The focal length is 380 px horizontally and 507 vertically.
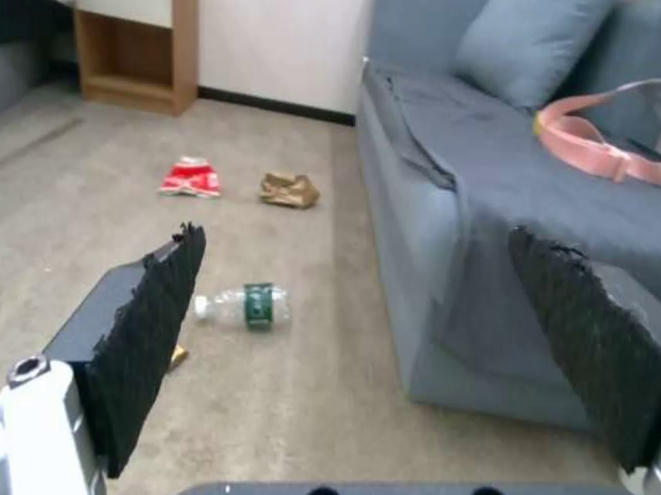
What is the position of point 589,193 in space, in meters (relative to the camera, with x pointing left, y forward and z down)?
(-0.451, 0.646, -0.070)

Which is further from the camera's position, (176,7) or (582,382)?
(176,7)

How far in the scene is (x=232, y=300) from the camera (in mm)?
739

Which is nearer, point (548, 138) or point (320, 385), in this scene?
point (320, 385)

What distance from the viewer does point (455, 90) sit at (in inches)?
48.32

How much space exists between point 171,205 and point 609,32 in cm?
132.9

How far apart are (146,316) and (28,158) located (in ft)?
4.556

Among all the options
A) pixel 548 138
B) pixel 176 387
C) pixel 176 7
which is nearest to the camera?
pixel 176 387

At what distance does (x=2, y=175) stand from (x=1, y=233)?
0.931 ft

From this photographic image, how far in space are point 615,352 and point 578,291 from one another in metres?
0.014

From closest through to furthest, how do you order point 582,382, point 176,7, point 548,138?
point 582,382, point 548,138, point 176,7

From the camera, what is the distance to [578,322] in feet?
0.315

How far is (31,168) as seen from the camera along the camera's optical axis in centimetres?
108.5

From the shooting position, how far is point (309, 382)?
685 mm

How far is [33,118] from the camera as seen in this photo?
135.9 centimetres

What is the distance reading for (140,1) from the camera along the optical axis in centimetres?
146.6

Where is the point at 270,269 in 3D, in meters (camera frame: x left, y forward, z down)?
(0.149, 0.924, 0.040)

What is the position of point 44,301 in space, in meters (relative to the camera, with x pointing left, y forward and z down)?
(0.551, 0.712, 0.078)

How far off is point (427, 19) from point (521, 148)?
3.466ft

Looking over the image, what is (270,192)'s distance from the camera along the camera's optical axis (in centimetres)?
116.1

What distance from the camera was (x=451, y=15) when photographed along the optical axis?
1.656m

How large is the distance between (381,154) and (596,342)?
2.910 ft

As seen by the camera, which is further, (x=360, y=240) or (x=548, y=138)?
(x=360, y=240)
